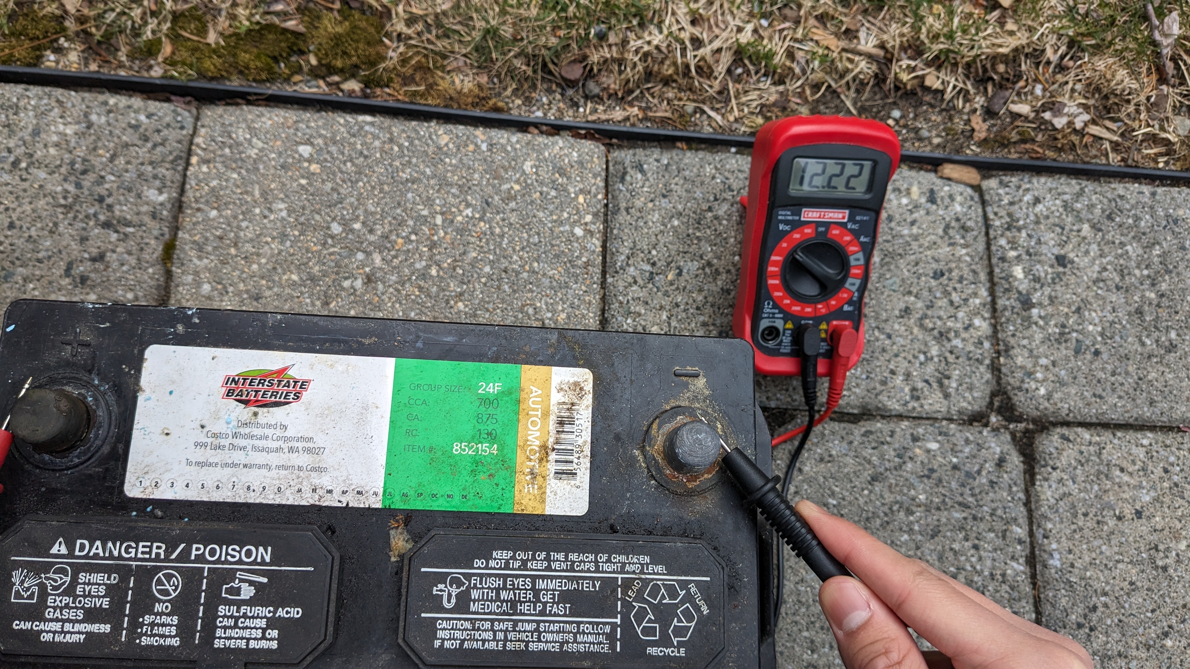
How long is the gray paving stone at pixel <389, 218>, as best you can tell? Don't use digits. Twenty-two centimetres
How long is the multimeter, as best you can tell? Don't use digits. Thirteen centimetres
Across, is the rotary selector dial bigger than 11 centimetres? No
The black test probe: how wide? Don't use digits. One centimetre
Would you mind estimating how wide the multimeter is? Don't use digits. Six centimetres
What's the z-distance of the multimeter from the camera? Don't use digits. Thirty-seven centimetres
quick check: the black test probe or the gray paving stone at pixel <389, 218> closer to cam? The black test probe
